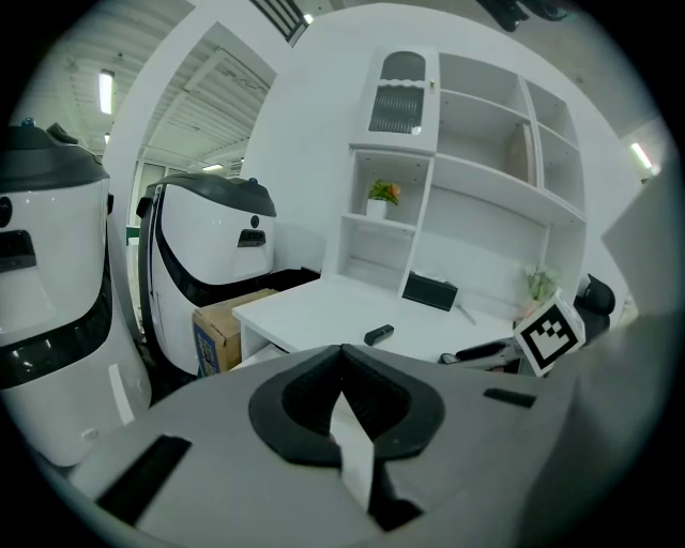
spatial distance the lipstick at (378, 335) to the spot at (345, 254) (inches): 18.5
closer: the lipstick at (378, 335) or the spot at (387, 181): lipstick at (378, 335)
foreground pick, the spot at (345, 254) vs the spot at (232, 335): spot at (232, 335)
